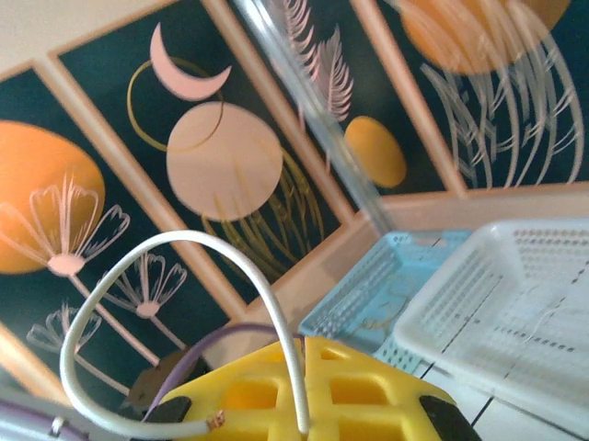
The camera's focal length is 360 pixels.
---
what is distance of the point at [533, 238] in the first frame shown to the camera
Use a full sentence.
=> The point at [533, 238] in the first frame shown has a depth from the camera of 51.3 centimeters.
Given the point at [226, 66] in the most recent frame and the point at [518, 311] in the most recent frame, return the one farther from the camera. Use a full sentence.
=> Looking at the point at [226, 66] in the most recent frame and the point at [518, 311] in the most recent frame, the one further back is the point at [226, 66] in the most recent frame.
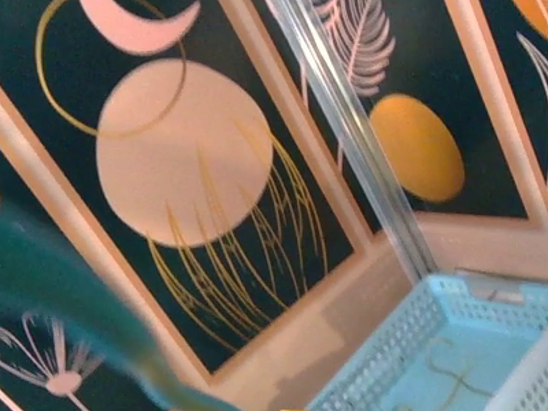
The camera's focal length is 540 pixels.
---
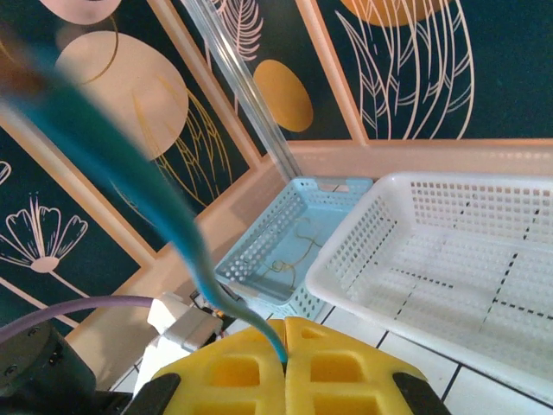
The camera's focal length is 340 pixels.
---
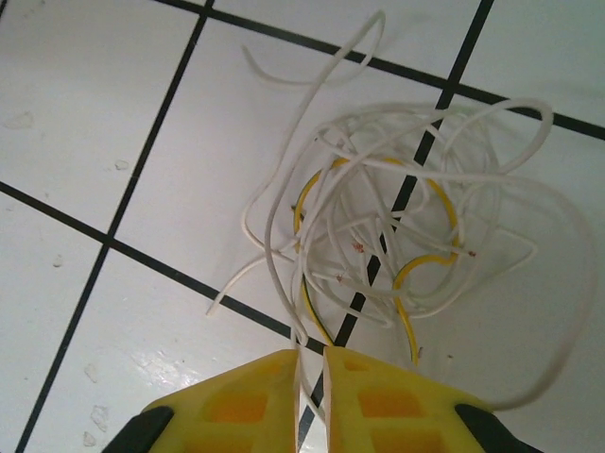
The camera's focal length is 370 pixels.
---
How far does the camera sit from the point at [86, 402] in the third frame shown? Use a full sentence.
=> The point at [86, 402] in the third frame shown is at a depth of 23.0 centimeters.
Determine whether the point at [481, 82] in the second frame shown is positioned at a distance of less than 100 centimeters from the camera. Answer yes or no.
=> yes
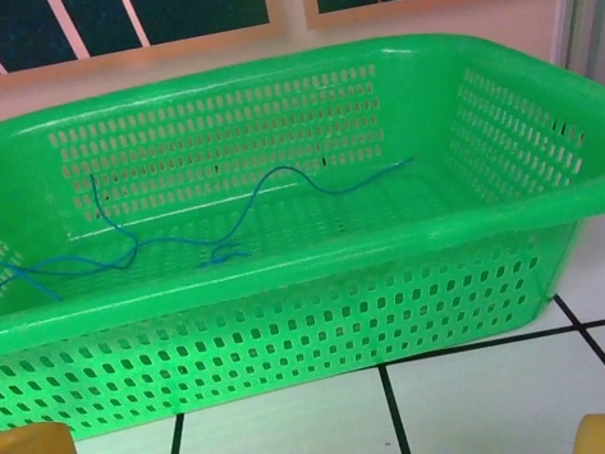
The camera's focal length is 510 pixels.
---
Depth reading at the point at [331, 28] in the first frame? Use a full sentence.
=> The camera's distance to the point at [331, 28] in the first frame comes out to 68.3 centimeters.
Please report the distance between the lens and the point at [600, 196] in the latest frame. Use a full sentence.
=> The distance from the camera to the point at [600, 196] in the latest frame is 16.9 centimeters.
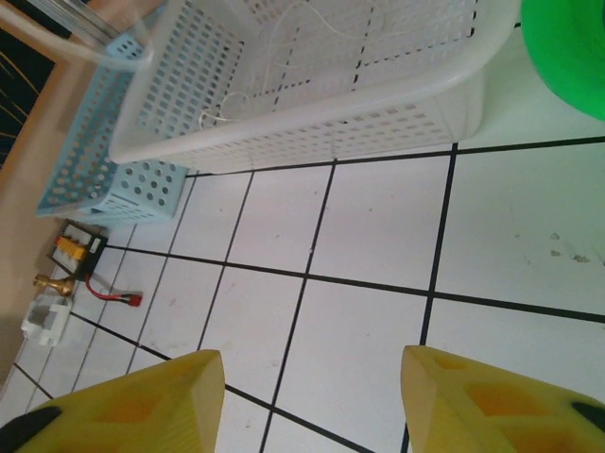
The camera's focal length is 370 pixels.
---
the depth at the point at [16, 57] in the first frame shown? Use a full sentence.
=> The z-distance from the camera to the point at [16, 57] in the first frame shown is 62.1 centimeters.
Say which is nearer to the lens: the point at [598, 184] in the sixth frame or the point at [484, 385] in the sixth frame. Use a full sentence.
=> The nearer to the camera, of the point at [598, 184] in the sixth frame and the point at [484, 385] in the sixth frame, is the point at [484, 385] in the sixth frame.
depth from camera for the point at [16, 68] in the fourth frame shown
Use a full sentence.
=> Measured from the camera, the point at [16, 68] in the fourth frame shown is 16.6 centimeters away.
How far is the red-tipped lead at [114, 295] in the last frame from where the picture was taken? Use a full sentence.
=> The camera's distance to the red-tipped lead at [114, 295] in the last frame comes out to 43.7 centimeters.
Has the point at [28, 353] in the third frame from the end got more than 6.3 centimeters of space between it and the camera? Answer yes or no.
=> yes
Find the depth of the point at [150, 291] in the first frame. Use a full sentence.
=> The z-distance from the camera to the point at [150, 291] in the first frame is 72.8 centimeters.
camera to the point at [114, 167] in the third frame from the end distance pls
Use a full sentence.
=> Seen from the camera, the point at [114, 167] in the third frame from the end lies at a depth of 15.1 centimeters.
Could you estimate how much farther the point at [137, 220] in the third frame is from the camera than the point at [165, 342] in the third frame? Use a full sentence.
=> Relative to the camera, the point at [137, 220] in the third frame is deeper than the point at [165, 342] in the third frame by 52.6 centimeters.
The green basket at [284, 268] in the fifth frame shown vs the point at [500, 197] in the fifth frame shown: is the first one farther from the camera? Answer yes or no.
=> no
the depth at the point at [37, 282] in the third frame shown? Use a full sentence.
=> The distance between the lens and the point at [37, 282] in the third frame shown is 62.4 centimeters.
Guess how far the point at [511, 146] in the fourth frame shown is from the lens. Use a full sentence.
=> Relative to the camera, the point at [511, 146] in the fourth frame shown sits at a depth of 12.1 centimeters.
